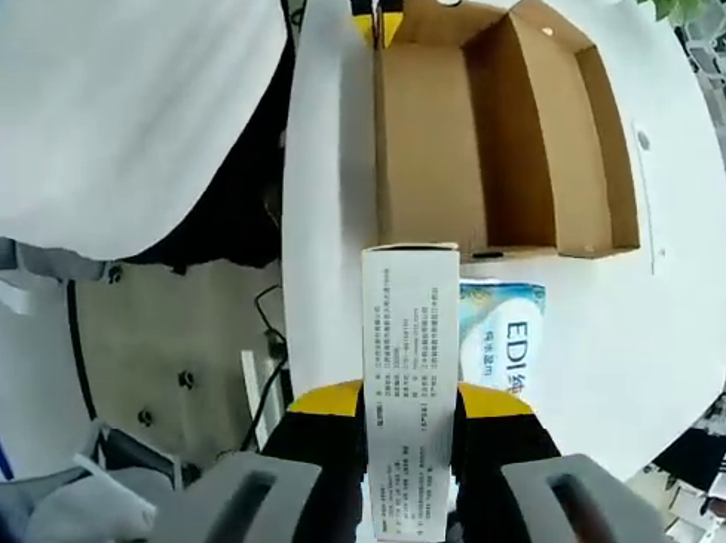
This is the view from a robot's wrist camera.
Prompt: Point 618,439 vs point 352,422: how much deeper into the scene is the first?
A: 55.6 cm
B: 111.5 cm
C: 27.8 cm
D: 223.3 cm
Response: C

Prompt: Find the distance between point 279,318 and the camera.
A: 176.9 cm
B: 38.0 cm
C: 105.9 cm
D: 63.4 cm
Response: C

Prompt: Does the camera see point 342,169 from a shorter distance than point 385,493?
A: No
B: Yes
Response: A

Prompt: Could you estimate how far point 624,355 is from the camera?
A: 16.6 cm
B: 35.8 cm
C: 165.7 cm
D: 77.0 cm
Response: B

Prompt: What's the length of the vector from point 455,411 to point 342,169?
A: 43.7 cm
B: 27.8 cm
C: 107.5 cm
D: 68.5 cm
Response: B

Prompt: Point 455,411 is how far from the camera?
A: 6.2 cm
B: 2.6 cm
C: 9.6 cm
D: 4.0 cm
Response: C

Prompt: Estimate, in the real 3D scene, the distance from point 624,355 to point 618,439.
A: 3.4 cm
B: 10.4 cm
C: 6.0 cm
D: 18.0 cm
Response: D

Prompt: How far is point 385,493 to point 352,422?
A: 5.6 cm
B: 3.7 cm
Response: B

